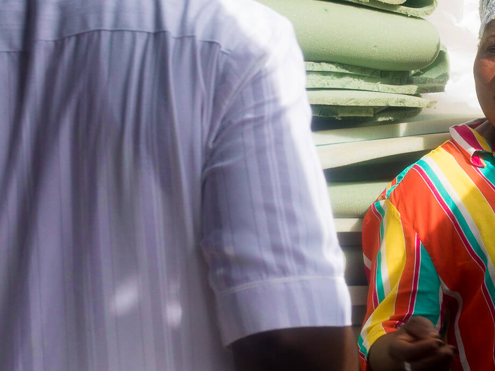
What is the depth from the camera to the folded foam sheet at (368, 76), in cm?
221.3
